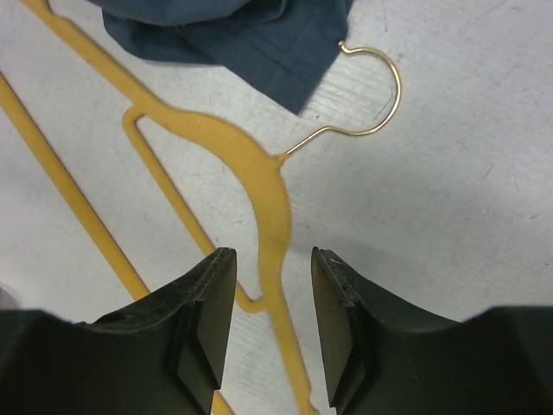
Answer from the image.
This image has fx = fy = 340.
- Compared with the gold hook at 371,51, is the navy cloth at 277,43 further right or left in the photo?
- Left
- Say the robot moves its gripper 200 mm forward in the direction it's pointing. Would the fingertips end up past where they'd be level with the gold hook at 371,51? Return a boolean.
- True
